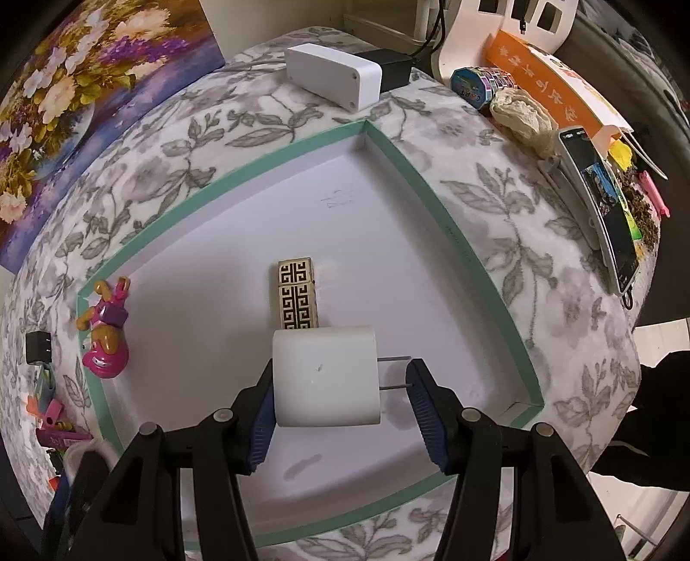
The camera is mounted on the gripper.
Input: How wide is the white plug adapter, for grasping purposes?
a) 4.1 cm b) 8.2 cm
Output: a) 4.1 cm
